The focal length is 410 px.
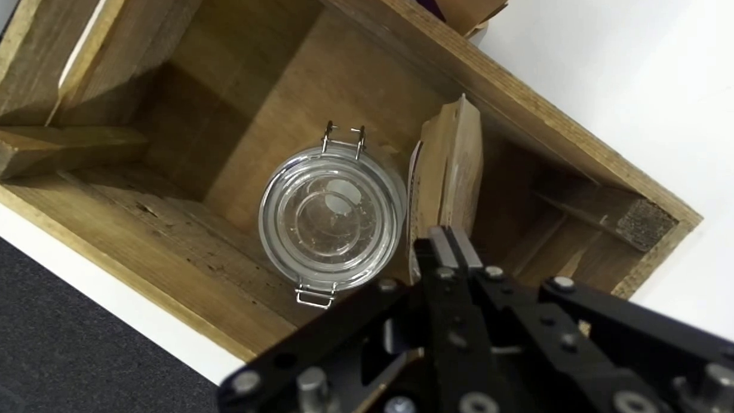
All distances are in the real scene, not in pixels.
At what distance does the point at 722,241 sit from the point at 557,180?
0.172m

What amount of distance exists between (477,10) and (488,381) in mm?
201

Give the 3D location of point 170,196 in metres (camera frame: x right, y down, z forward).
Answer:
(-0.166, -0.009, 0.345)

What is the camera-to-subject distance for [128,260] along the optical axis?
0.245 metres

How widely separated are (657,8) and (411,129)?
214 millimetres

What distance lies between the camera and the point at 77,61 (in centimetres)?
25.9

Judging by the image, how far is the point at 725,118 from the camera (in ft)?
1.102

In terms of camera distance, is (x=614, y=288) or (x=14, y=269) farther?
(x=14, y=269)

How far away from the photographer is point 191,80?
349mm

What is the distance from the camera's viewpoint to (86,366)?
1.296m

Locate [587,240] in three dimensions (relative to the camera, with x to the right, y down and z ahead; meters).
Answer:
(0.147, 0.023, 0.272)

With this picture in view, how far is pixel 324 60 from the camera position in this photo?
339 millimetres

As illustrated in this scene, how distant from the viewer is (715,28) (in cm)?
32.4

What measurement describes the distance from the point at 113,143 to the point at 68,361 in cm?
135.3

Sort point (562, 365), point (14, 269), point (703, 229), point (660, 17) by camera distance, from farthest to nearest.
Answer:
point (14, 269), point (703, 229), point (660, 17), point (562, 365)

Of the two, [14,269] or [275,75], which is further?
[14,269]

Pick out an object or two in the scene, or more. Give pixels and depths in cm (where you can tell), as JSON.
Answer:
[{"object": "glass jar", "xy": [334, 216]}, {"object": "box", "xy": [527, 94], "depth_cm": 20.6}, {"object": "brown packet", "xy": [432, 181]}]

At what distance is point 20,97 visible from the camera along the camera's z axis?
23.7cm
